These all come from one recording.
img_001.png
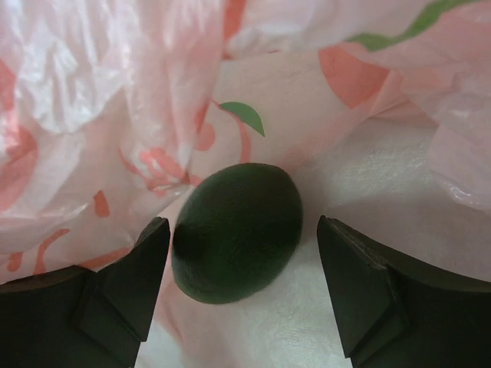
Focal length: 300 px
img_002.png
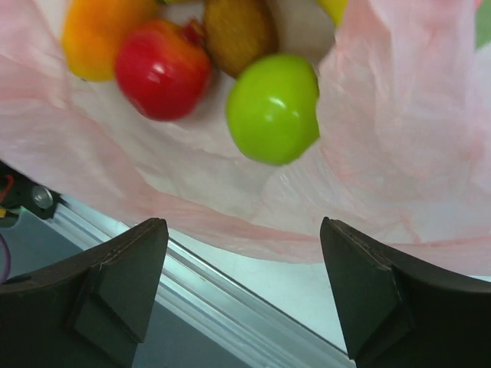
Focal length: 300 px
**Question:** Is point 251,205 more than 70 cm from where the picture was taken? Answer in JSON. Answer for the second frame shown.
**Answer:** {"value": false}

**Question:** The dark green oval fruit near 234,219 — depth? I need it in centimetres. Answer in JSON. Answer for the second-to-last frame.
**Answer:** {"value_cm": 13.3}

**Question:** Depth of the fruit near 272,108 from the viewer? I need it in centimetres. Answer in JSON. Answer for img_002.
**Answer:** {"value_cm": 19.3}

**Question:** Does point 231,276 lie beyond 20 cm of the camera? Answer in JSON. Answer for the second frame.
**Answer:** {"value": true}

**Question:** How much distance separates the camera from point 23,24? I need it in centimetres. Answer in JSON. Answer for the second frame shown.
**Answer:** {"value_cm": 20.2}

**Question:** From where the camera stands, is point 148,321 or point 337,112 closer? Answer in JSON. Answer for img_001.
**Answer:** {"value": "point 148,321"}

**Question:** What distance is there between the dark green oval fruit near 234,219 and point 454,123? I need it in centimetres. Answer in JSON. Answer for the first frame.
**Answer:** {"value_cm": 9.6}

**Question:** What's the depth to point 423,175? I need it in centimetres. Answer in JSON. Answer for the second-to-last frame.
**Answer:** {"value_cm": 12.9}

